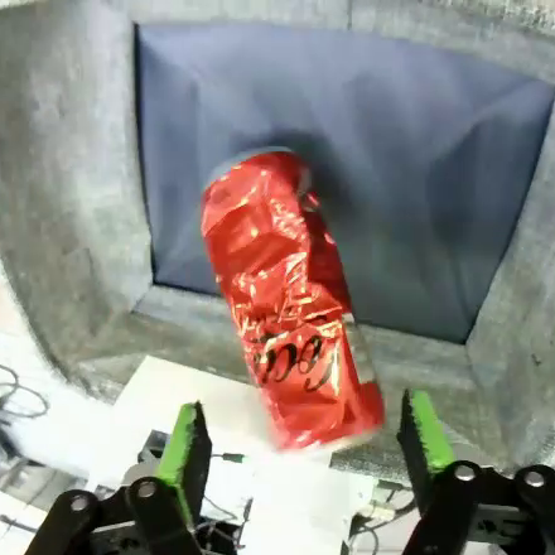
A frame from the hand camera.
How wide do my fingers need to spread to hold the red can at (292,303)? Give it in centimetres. Close to 5.5cm.
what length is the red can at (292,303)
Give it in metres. I make the red can at (292,303) about 0.134m.
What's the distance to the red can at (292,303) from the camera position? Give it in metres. 0.200m, roughly.
